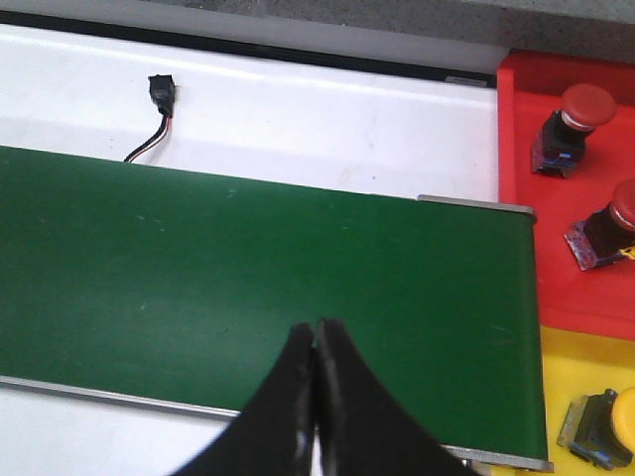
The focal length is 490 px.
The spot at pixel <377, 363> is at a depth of 0.28 metres.
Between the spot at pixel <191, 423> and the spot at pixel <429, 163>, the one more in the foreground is the spot at pixel <191, 423>.
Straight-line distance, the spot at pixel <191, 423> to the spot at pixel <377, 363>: 0.14 metres.
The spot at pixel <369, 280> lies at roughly 0.30 metres from the camera.
